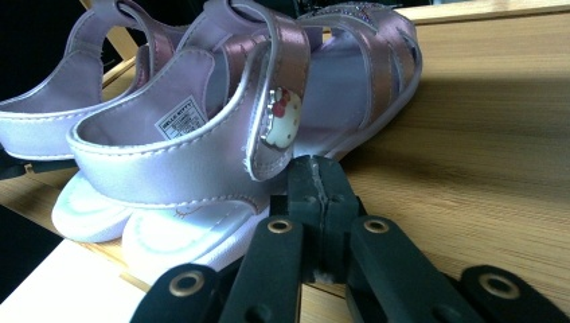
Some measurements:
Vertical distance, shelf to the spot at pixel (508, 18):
0.000m
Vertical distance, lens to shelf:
0.097m
